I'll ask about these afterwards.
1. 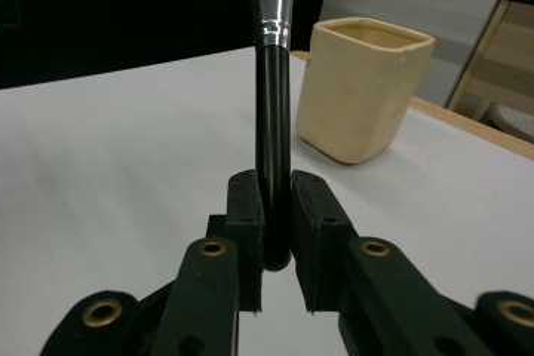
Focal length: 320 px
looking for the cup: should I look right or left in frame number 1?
right
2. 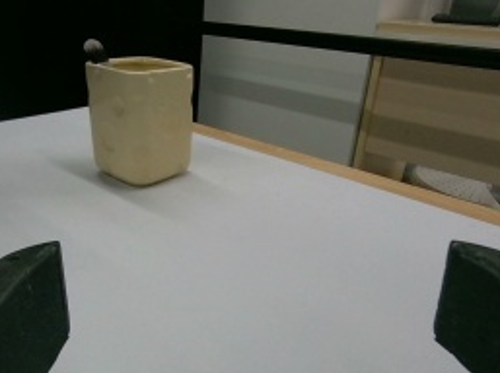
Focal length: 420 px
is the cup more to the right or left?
left
